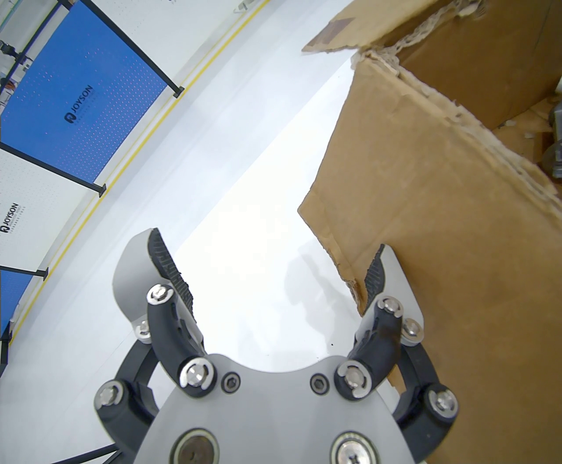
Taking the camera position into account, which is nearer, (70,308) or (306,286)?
(306,286)

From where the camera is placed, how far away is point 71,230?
7.839 ft

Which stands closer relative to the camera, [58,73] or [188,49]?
[58,73]

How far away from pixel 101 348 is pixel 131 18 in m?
2.777

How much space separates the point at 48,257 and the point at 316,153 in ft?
11.624

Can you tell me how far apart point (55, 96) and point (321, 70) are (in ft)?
7.482

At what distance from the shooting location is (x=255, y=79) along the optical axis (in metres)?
1.623

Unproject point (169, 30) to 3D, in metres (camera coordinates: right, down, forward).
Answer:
(-0.990, -1.970, 1.869)

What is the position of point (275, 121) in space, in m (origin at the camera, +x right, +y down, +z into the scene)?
(0.021, -0.756, 1.369)

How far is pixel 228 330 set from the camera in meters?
0.272

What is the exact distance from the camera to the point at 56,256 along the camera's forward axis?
2400mm

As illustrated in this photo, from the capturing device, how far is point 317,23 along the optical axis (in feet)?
4.975

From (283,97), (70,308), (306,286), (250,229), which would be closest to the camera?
(306,286)

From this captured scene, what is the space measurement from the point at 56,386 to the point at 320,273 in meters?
2.738

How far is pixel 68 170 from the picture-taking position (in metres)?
2.047

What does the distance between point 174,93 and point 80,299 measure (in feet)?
7.383

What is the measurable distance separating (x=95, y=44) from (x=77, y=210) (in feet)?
5.614

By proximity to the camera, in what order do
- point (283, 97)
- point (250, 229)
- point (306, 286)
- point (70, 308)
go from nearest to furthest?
point (306, 286)
point (250, 229)
point (283, 97)
point (70, 308)

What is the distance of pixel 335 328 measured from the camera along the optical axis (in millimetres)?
217

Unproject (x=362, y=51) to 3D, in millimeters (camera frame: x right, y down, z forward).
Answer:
(43, -89, 95)

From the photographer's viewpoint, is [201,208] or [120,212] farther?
[120,212]

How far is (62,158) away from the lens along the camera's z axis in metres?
1.962

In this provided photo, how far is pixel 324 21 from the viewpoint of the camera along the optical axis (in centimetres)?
148.5
